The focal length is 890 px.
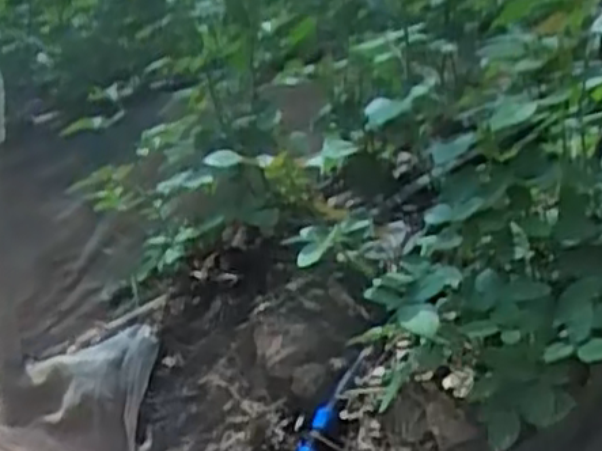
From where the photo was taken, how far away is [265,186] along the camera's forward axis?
1119 mm

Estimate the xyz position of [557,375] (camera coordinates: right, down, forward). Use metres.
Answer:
(0.176, 0.103, 0.615)

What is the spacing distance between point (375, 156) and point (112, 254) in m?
0.54

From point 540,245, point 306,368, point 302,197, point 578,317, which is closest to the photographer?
point 578,317

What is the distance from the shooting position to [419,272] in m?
0.63

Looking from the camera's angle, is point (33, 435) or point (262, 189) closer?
point (33, 435)

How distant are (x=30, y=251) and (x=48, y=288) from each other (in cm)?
7.3

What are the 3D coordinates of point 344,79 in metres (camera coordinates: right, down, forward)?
(0.051, -0.170, 1.037)

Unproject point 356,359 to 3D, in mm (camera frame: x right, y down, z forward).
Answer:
(51, 122, 813)

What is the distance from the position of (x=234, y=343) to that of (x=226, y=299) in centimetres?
5.2

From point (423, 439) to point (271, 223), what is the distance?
35.5 cm

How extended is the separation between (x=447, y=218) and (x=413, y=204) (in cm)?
49.0

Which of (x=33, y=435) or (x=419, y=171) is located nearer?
(x=33, y=435)

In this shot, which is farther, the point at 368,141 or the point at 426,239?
the point at 368,141

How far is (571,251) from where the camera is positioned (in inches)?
26.25

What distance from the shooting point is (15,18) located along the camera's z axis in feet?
5.46

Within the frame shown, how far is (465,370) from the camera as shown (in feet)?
2.46

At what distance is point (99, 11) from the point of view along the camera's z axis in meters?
1.91

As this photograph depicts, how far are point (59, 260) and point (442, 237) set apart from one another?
0.94 metres

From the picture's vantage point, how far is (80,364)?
37.26 inches

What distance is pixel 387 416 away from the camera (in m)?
0.73

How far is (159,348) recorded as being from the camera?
924 millimetres

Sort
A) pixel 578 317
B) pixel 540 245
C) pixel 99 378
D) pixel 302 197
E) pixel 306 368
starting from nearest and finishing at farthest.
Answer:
pixel 578 317
pixel 540 245
pixel 306 368
pixel 99 378
pixel 302 197
